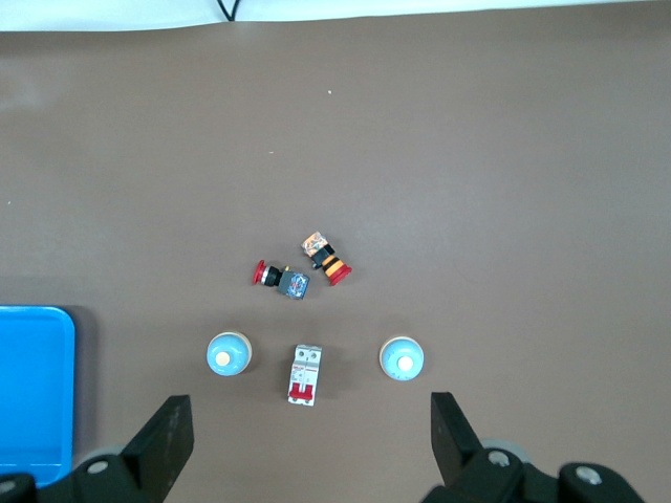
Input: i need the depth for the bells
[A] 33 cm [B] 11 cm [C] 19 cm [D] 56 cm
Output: D
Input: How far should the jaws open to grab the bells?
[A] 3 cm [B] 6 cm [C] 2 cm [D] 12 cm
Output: B
